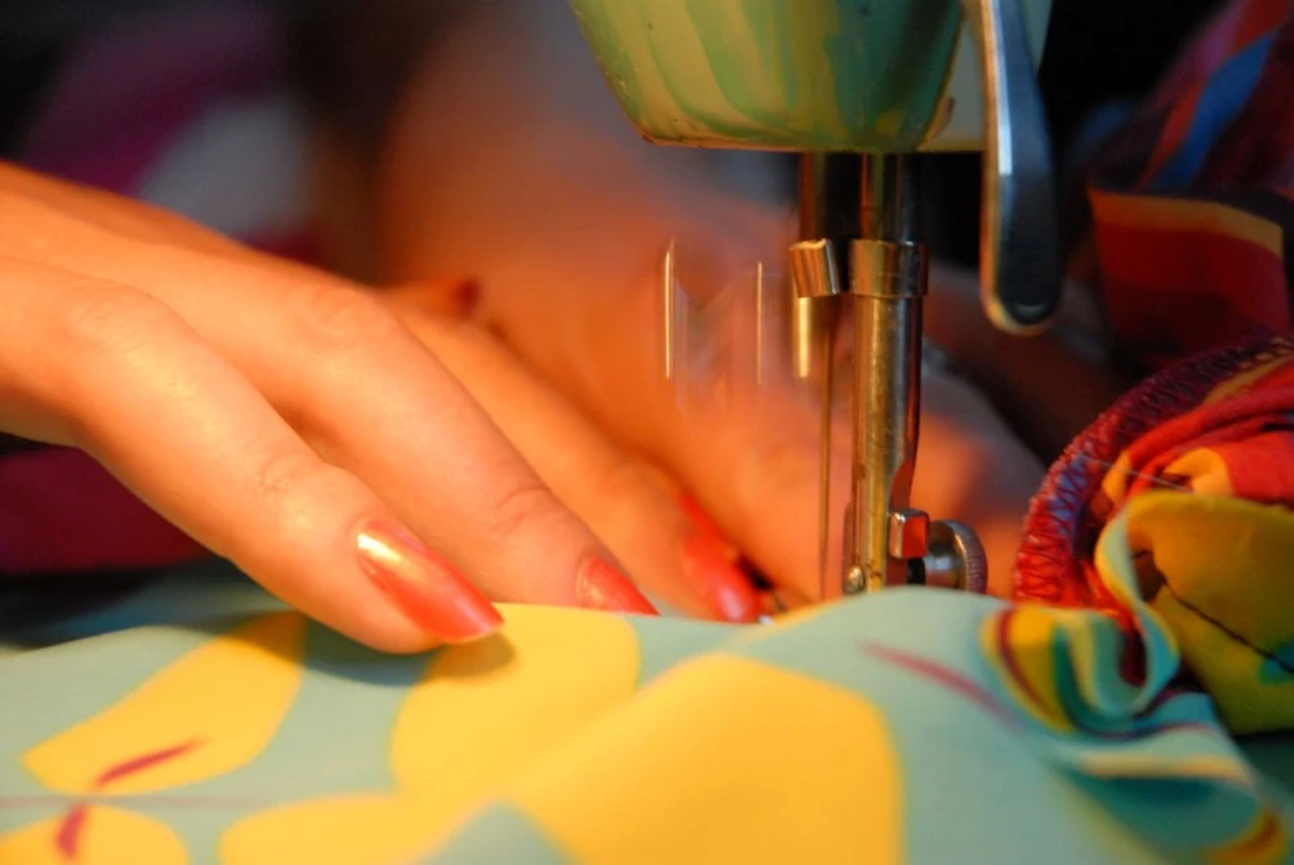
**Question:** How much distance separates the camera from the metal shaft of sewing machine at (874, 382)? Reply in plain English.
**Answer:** I'd estimate 7.8 inches.

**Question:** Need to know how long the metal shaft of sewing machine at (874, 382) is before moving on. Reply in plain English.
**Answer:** Looks like 1.8 inches.

